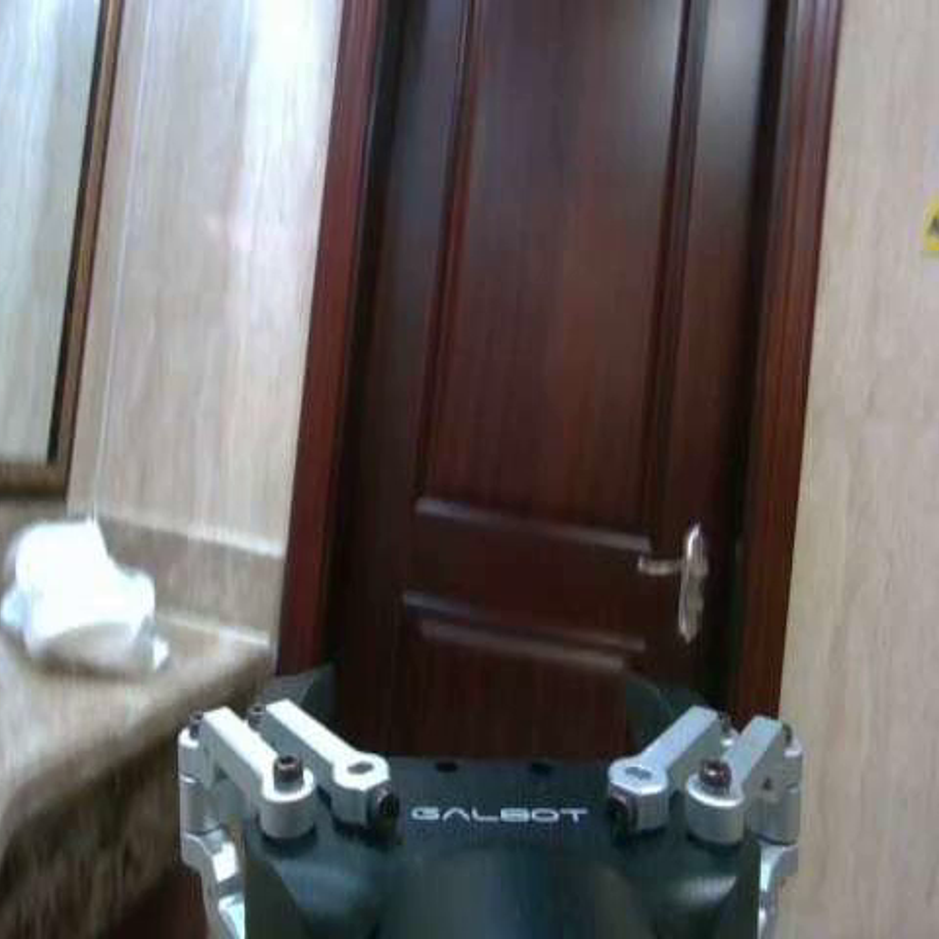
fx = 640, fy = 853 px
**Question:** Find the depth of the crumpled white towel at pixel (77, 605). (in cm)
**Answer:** The crumpled white towel at pixel (77, 605) is at a depth of 74.4 centimetres.

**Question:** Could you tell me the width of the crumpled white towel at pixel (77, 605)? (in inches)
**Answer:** To fit around the crumpled white towel at pixel (77, 605), the fingers should spread 7.4 inches.

